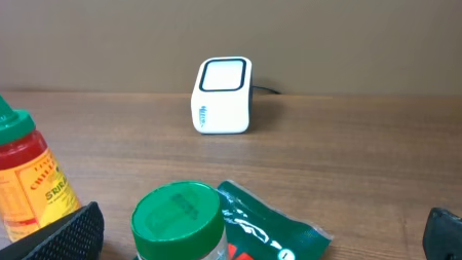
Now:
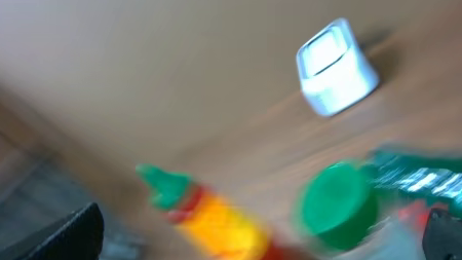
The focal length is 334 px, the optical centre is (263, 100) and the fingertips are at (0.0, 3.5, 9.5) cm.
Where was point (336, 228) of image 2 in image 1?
[176, 242]
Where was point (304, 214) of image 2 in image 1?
[146, 215]
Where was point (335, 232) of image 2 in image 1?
[172, 246]
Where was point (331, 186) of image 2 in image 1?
[184, 200]
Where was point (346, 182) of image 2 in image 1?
[202, 203]
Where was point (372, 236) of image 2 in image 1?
out of view
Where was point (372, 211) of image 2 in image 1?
[215, 239]
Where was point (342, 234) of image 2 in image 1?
[178, 250]
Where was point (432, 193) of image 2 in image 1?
[263, 241]
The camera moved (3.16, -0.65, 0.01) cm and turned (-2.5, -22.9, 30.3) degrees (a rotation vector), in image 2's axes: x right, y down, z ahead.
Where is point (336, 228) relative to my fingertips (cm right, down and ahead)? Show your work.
Same point in image 1: (176, 242)
Lens distortion: small
Without the rotation = (176, 242) rotated by (2.5, 22.9, -30.3) degrees = (386, 218)
Shift in x = 386 - 336 = 50 px
Pixels from centre = 386 - 263 = 123 px
Depth = (focal length × move right - pixels from centre × move ahead) / shift = (334 × 3.16 - 123 × 0.01) / 50 = (1055.44 - 1.23) / 50 = 1054.21 / 50 = 21.1 cm
Right of the camera = (x - centre x) × depth / focal length = (336 - 263) × 21.1 / 334 = 4.6 cm
Down from the camera = (y - centre y) × depth / focal length = (228 - 100) × 21.1 / 334 = 8.1 cm
From the fingertips = (right, down, depth) - fingertips = (4.6, 8.1, 21.1) - (0.0, 3.5, 9.5) = (4.6, 4.6, 11.6) cm
Would the fingertips close on that exact spot? no
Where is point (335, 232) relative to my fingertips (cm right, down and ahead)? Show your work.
Same point in image 1: (172, 246)
Lens distortion: small
Without the rotation = (172, 246) rotated by (2.5, 22.9, -30.3) degrees = (384, 223)
Shift in x = 384 - 335 = 49 px
Pixels from centre = 384 - 263 = 121 px
Depth = (focal length × move right - pixels from centre × move ahead) / shift = (334 × 3.16 - 121 × 0.01) / 49 = (1055.44 - 1.21) / 49 = 1054.23 / 49 = 21.5 cm
Right of the camera = (x - centre x) × depth / focal length = (335 - 263) × 21.5 / 334 = 4.6 cm
Down from the camera = (y - centre y) × depth / focal length = (232 - 100) × 21.5 / 334 = 8.5 cm
From the fingertips = (right, down, depth) - fingertips = (4.6, 8.5, 21.5) - (0.0, 3.5, 9.5) = (4.6, 5.0, 12.0) cm
Would the fingertips close on that exact spot? no
